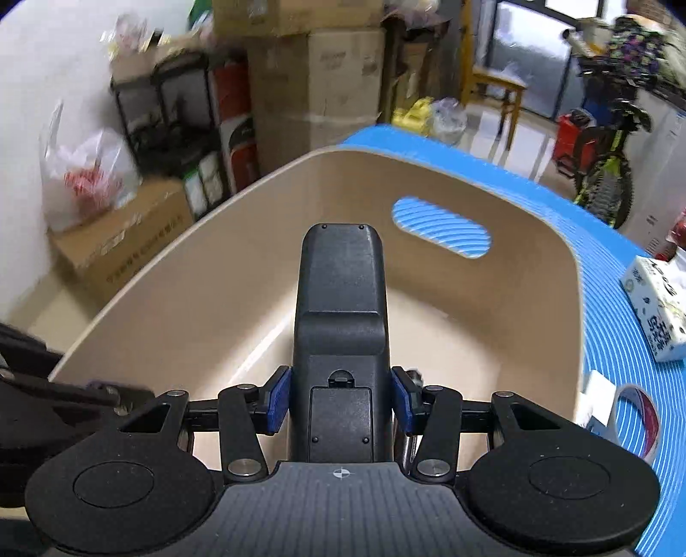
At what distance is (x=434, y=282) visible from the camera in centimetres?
27.2

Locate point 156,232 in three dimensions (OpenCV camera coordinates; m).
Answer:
(-0.549, -0.203, 0.817)

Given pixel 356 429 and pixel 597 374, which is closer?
pixel 356 429

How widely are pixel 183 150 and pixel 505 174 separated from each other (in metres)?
0.893

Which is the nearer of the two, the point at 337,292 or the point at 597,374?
the point at 337,292

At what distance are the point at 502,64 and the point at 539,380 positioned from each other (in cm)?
324.0

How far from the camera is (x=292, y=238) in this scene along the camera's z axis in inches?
9.99

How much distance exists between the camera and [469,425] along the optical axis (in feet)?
0.283

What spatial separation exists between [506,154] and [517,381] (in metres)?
1.960

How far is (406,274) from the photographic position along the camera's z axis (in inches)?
11.12

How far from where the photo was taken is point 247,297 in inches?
9.26

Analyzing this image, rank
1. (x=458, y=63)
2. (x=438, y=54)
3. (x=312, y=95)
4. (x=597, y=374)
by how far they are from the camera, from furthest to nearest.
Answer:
(x=458, y=63)
(x=438, y=54)
(x=312, y=95)
(x=597, y=374)

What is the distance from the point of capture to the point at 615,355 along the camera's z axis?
256mm

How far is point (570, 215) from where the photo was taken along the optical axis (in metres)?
0.409

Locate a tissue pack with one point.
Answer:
(656, 313)

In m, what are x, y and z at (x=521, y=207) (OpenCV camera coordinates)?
(0.125, -0.066, 0.194)

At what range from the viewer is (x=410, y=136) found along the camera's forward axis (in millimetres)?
534

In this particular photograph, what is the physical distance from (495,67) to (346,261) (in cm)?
324.5
